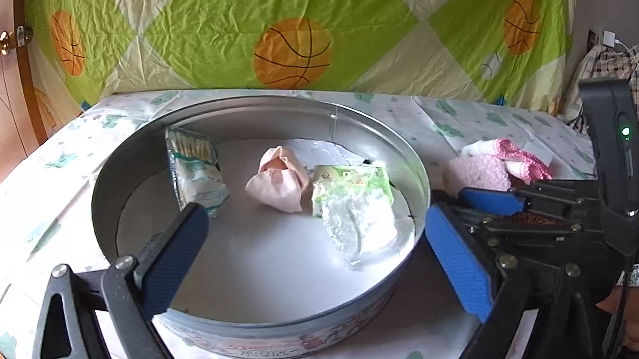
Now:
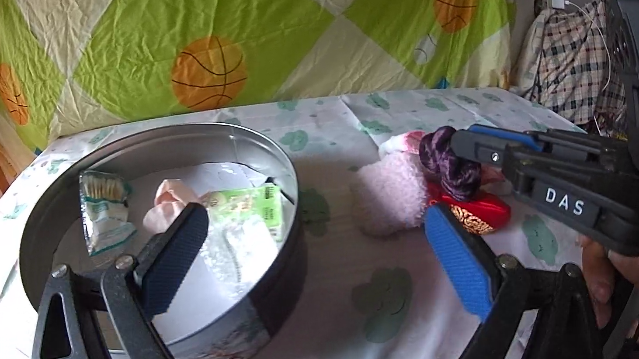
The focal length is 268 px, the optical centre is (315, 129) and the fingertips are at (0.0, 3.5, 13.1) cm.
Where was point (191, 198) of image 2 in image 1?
[301, 169]
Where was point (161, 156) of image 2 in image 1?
[253, 125]
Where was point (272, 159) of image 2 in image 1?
[378, 143]
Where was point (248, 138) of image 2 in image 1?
[353, 120]
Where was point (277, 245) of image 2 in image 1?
[398, 220]
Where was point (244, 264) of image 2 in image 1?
[365, 234]
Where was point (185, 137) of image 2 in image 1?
[282, 110]
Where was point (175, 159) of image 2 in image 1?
[266, 130]
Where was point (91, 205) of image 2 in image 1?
[183, 162]
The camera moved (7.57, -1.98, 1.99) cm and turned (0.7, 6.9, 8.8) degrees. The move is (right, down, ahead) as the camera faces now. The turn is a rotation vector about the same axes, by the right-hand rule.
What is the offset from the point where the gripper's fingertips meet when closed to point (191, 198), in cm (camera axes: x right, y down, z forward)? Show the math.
In image 1: (301, 169)
Lens distortion: too large to triangulate
Estimated depth ≈ 21.5 cm
Right of the camera ≈ -11.0 cm
Down from the camera ≈ 6.1 cm
From the fingertips = (right, down, depth) - fingertips = (-11.0, 6.1, 21.5) - (0.0, 3.5, 13.1) = (-11.0, 2.6, 8.4) cm
Between the fingers? no
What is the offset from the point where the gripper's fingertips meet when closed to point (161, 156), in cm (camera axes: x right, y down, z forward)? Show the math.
In image 1: (253, 125)
Lens distortion: too large to triangulate
Estimated depth ≈ 29.6 cm
Right of the camera ≈ -19.3 cm
Down from the camera ≈ 3.4 cm
From the fingertips = (right, down, depth) - fingertips = (-19.3, 3.4, 29.6) - (0.0, 3.5, 13.1) = (-19.3, -0.1, 16.5) cm
Between the fingers? no
